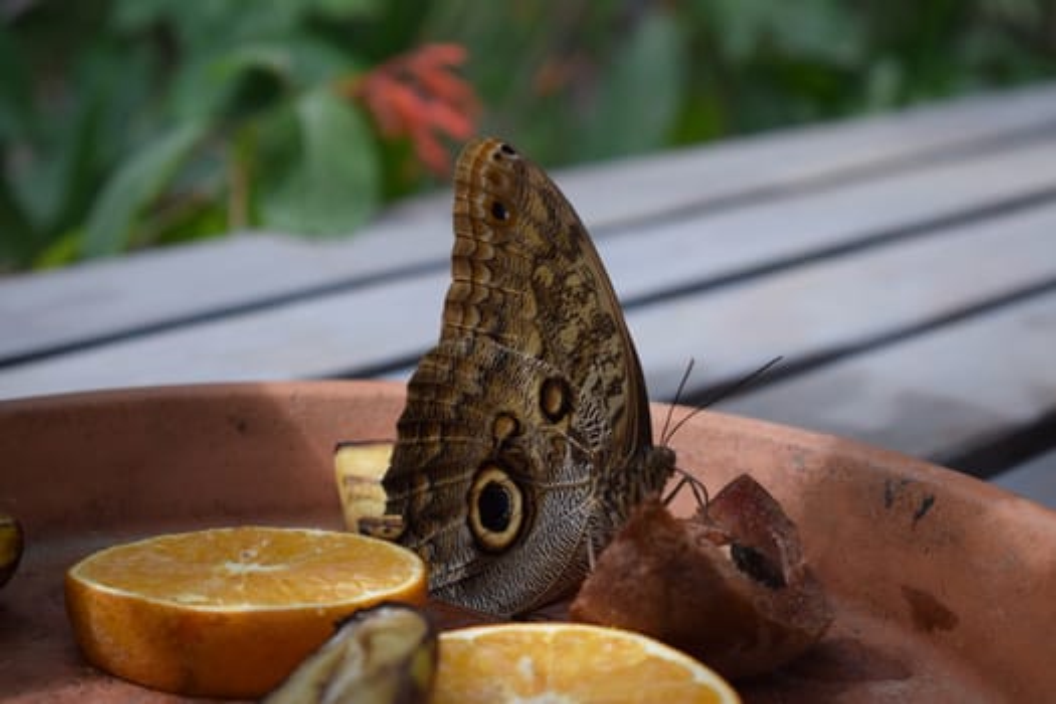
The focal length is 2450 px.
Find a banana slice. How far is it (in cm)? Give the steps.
Location: (365, 487)
Endpoints: (355, 443), (375, 536)
Size in the image = sqrt((375 - 355)^2 + (536 - 443)^2) = 95 px
Physical size ≈ 2.0 cm
Depth = focal length * physical size / size in the image = 2450 * 2.0 / 95 = 51.6 cm
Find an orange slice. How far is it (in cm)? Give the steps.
Location: (228, 604)
Endpoints: (75, 628), (425, 572)
Size in the image = sqrt((425 - 75)^2 + (628 - 572)^2) = 354 px
Physical size ≈ 6.9 cm
Depth = focal length * physical size / size in the image = 2450 * 6.9 / 354 = 47.8 cm
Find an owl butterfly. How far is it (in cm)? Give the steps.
Location: (521, 401)
Endpoints: (513, 614), (525, 159)
Size in the image = sqrt((525 - 513)^2 + (614 - 159)^2) = 455 px
Physical size ≈ 9.7 cm
Depth = focal length * physical size / size in the image = 2450 * 9.7 / 455 = 52.2 cm
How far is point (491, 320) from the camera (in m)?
0.529
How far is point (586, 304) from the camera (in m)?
0.524
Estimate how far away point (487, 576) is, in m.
0.519
